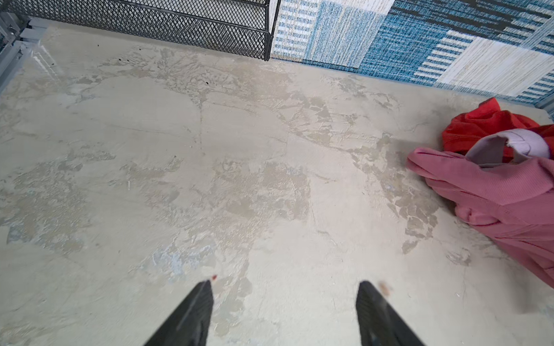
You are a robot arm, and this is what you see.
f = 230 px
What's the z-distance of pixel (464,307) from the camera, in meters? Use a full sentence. Relative to the camera, pixel (464,307) sits at a depth of 0.316 m.
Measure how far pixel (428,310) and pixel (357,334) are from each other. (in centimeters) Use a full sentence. The distance separating pixel (428,310) and pixel (357,334) is roughly 10.9 cm.
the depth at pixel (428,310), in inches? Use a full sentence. Pixel (428,310) is at a depth of 12.0 in.
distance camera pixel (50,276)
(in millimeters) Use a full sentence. The range from the camera to pixel (50,276) is 249 mm.
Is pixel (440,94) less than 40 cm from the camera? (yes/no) no
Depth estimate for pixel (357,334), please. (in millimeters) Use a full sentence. The distance between the lens and pixel (357,334) is 279 mm.
